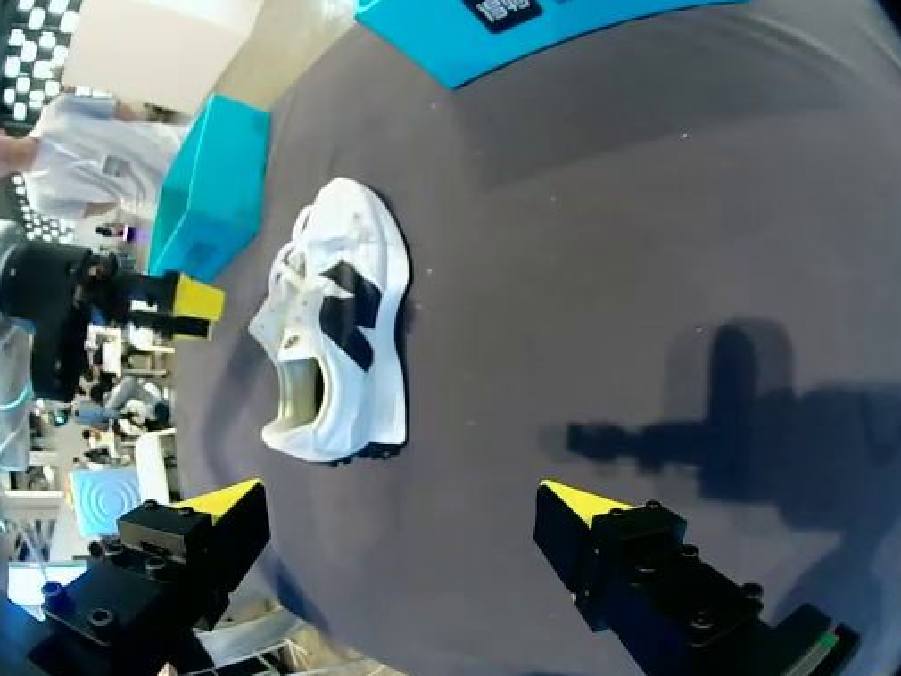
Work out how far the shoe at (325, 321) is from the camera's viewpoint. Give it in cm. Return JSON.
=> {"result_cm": 30.9}
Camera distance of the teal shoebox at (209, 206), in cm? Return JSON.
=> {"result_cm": 52.0}
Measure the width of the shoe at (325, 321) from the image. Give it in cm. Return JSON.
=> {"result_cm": 13.2}
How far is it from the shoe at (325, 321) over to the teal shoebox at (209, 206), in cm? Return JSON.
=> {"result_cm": 38.9}
